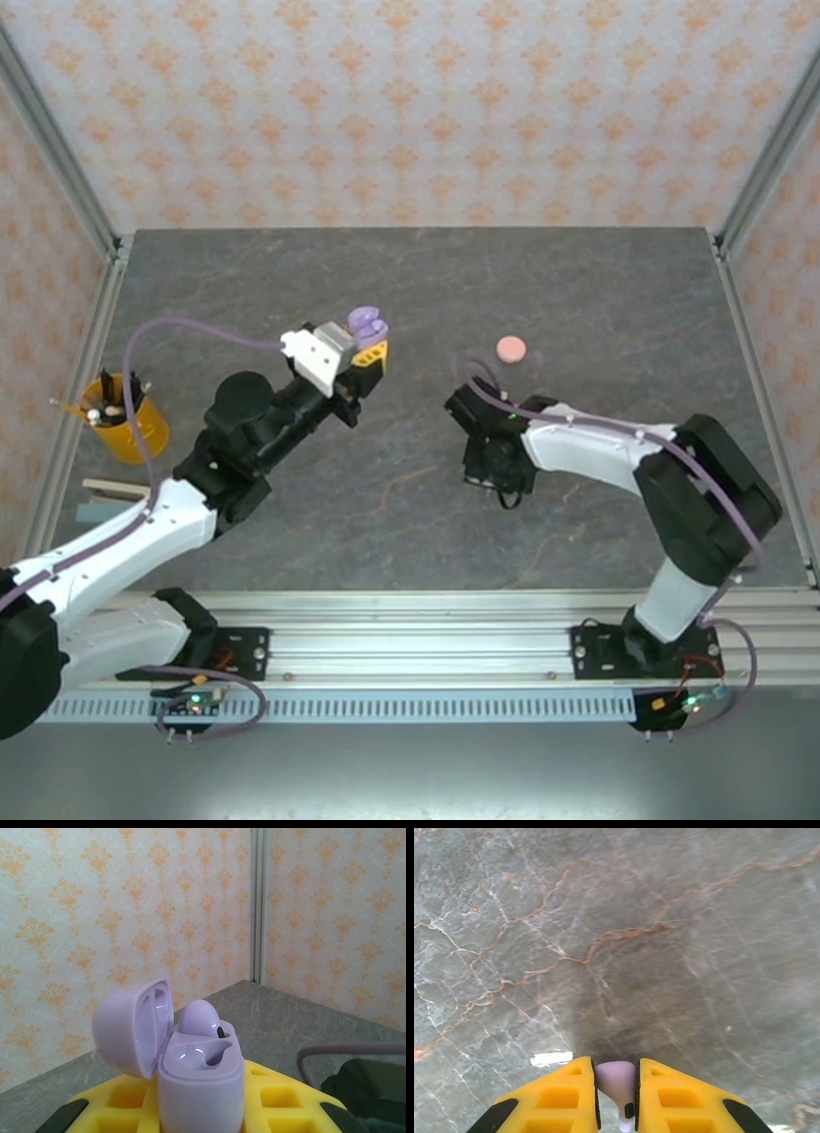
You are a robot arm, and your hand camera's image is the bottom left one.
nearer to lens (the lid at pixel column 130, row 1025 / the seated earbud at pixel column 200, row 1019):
lid
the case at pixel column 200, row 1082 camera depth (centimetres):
5.1
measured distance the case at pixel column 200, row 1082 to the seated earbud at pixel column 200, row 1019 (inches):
1.0
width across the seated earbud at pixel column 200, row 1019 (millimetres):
12
